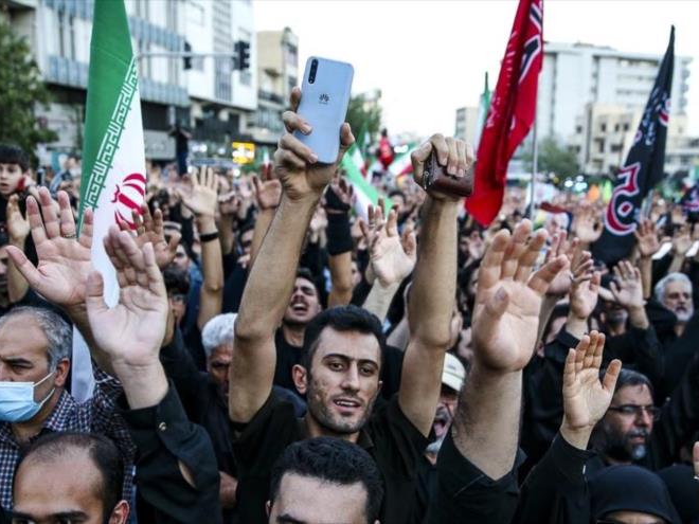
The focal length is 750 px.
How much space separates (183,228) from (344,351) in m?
7.11

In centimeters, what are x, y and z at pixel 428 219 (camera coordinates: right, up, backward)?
(26, 14, -241)

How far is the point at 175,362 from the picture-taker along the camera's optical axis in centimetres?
356

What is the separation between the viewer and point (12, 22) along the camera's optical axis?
34.7 metres

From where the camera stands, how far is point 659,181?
7484 millimetres

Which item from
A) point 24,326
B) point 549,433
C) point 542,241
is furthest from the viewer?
point 549,433

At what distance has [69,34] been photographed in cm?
3793

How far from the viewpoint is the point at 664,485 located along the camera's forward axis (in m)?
2.87

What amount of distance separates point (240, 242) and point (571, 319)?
4.37 meters

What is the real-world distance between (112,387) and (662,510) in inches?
81.0

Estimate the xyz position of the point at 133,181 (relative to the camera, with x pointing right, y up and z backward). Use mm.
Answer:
(-989, 371, -3505)

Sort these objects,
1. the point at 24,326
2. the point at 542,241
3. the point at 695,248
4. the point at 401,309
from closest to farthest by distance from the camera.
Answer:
1. the point at 542,241
2. the point at 24,326
3. the point at 401,309
4. the point at 695,248

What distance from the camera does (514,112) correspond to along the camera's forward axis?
18.1 feet

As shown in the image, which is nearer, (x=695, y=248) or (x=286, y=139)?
(x=286, y=139)

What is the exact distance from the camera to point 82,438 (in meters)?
2.43

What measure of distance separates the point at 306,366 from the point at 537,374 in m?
1.56

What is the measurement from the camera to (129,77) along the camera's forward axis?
3.69m

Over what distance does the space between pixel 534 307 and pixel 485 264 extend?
19cm

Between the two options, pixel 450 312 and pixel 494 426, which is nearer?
pixel 494 426

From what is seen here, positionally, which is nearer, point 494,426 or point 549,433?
point 494,426

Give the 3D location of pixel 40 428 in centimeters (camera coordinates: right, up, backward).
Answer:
(-120, -65, -300)

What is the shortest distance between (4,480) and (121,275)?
1.11 meters

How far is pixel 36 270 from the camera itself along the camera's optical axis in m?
2.45
